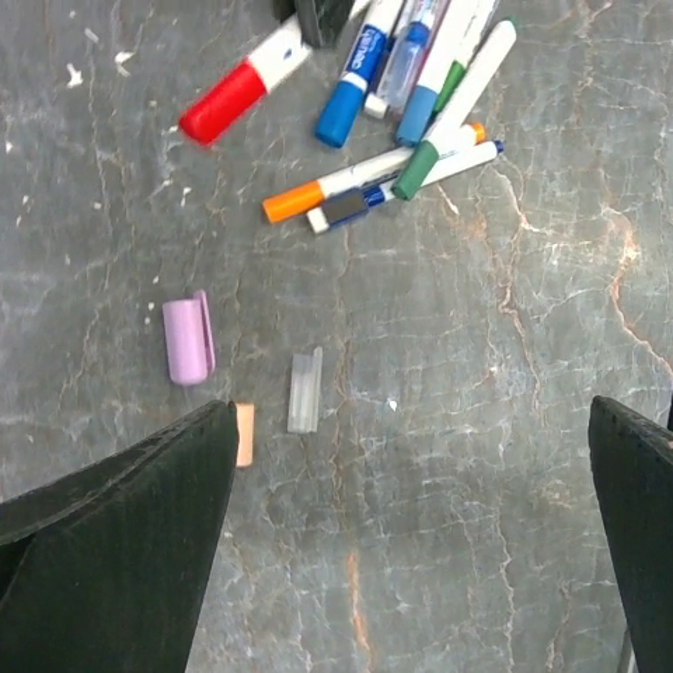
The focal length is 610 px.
Input: the depth at the purple cap? Use centimeters. Digits only.
Output: 28
Input: Could you tell me how long the purple cap is in the real world? Use centimeters. Digits only.
Output: 4
